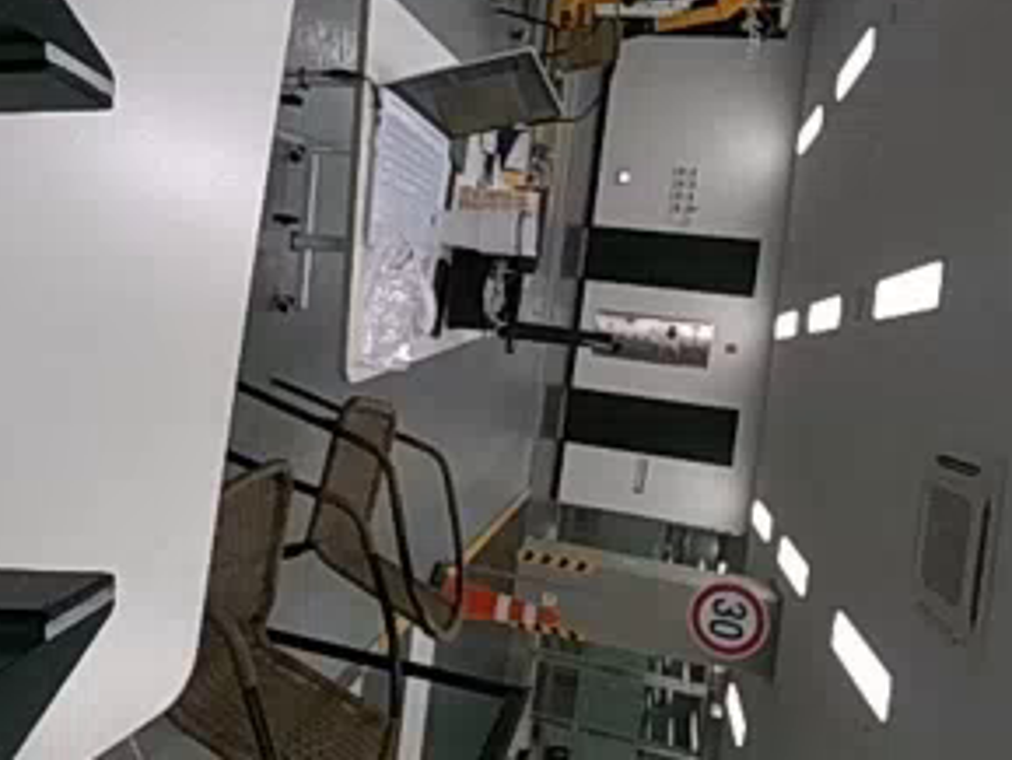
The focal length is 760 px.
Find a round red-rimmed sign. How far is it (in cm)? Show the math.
Location: (730, 611)
Edge pixels: (691, 621), (768, 621)
Apparent size = 768 - 691 = 77 px
Real size ≈ 43.6 cm
Distance = focal length × real size / apparent size = 760 × 43.6 / 77 = 430.3 cm
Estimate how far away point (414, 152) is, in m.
1.301
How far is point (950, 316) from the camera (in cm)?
418.0
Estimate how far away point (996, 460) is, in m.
3.393
